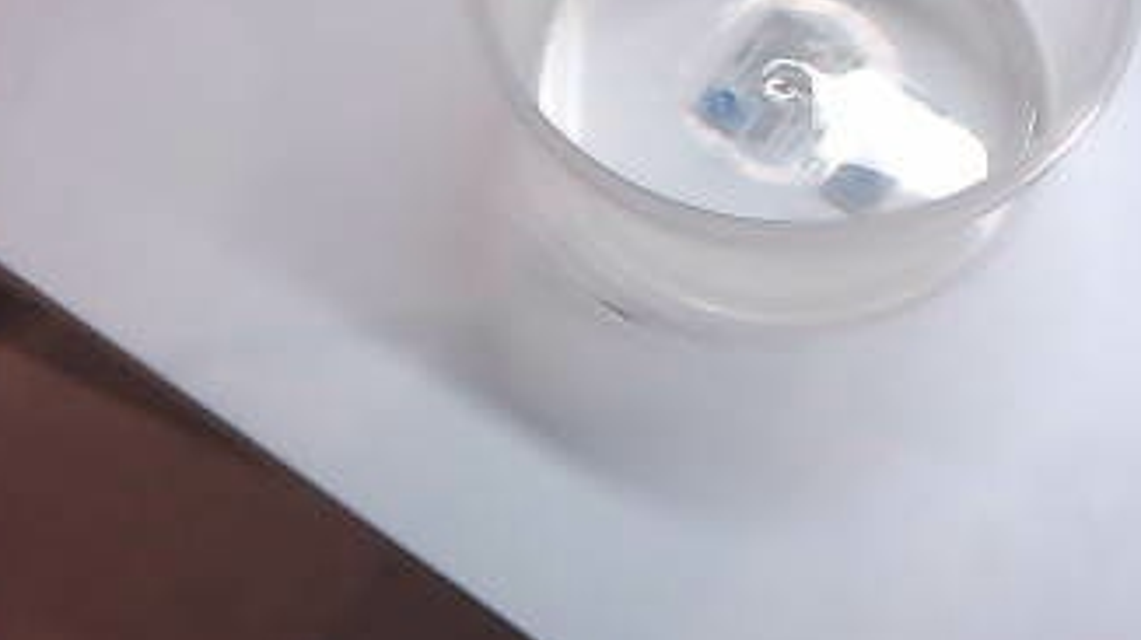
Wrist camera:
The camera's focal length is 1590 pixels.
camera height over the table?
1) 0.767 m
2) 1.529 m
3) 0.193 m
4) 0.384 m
4

